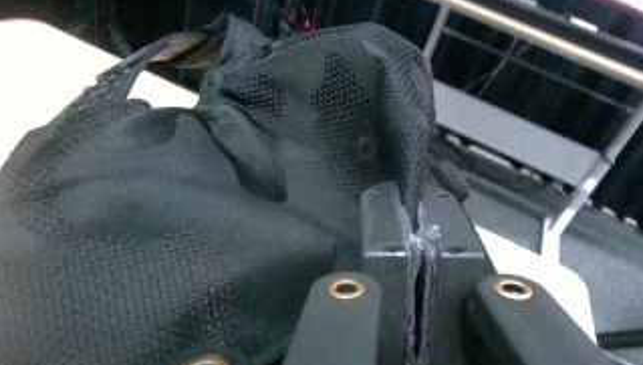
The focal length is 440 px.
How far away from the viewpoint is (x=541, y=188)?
2027mm

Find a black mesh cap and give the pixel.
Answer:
[184, 263]

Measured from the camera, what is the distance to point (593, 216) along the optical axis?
78.21 inches

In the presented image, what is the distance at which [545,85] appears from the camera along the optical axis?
1733mm

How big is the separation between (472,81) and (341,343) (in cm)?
193.4

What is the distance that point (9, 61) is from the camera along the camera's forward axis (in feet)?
1.784

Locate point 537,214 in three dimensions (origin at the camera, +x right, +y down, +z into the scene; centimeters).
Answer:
(94.3, 14.0, 183.0)

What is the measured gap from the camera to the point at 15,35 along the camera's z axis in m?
0.602

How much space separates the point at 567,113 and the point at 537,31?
3.066 ft

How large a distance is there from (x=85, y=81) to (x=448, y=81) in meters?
1.579

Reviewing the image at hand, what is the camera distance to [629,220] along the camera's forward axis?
78.04 inches

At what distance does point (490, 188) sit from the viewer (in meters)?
1.917

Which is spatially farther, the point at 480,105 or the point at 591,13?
the point at 480,105

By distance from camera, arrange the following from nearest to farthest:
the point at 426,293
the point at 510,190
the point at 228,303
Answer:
the point at 426,293
the point at 228,303
the point at 510,190

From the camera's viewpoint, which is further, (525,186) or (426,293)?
(525,186)

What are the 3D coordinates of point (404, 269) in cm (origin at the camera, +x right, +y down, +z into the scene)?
(1.5, 1.6, 7.9)

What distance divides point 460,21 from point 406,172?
1812mm

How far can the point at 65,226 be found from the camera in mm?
107
